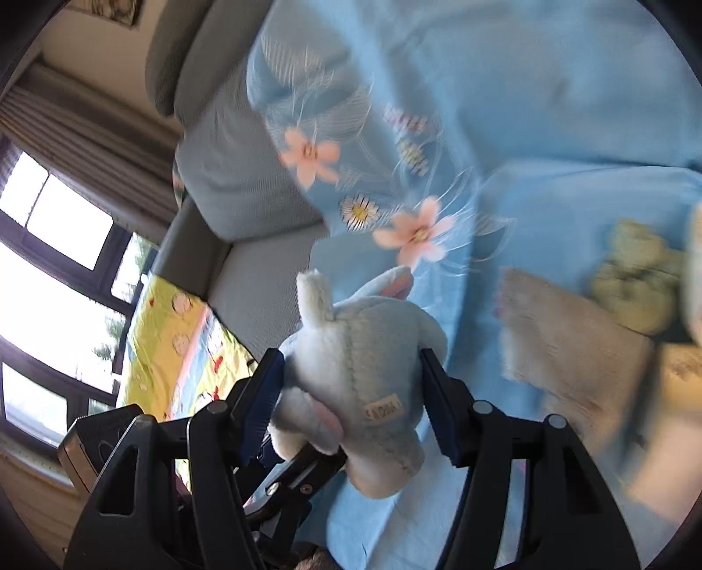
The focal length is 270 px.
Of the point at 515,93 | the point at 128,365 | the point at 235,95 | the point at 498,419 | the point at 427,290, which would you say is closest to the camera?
the point at 498,419

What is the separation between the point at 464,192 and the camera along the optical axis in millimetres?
293

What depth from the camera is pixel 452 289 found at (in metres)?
0.245

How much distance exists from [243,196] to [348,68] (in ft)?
1.119

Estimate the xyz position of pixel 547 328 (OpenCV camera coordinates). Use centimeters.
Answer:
(13.1, 2.8, 14.5)

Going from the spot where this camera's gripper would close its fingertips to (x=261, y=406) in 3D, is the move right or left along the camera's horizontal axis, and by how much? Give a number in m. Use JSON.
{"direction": "left", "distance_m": 0.033}

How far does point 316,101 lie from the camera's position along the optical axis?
0.276 meters

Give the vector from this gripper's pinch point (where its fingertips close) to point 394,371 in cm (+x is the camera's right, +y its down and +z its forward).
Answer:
(1.5, -0.5, -3.2)

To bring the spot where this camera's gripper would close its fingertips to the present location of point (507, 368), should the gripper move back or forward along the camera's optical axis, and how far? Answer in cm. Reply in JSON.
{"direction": "forward", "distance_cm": 4.4}

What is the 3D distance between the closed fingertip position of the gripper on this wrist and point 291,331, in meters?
0.263

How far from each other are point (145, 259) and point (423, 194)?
1.508 metres

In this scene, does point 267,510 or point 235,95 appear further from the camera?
point 235,95

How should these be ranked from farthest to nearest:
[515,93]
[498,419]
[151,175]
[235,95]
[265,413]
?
[151,175], [235,95], [515,93], [265,413], [498,419]

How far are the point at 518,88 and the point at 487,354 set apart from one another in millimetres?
242

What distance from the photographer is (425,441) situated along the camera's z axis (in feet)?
0.646

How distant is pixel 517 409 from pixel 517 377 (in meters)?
0.027

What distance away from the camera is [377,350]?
98mm

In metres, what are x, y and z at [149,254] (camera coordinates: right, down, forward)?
(-1.133, -0.178, 1.189)

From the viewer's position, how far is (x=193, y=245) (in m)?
0.798

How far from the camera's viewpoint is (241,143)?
399mm

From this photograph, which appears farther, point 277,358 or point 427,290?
point 427,290

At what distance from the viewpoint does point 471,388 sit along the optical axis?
19.6cm

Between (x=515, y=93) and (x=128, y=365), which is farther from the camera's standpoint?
(x=128, y=365)

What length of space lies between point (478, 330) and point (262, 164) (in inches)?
15.63

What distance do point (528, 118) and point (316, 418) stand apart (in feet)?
0.959

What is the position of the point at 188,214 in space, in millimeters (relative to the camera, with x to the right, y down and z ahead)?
(-574, -255, 800)

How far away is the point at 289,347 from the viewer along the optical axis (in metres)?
0.111
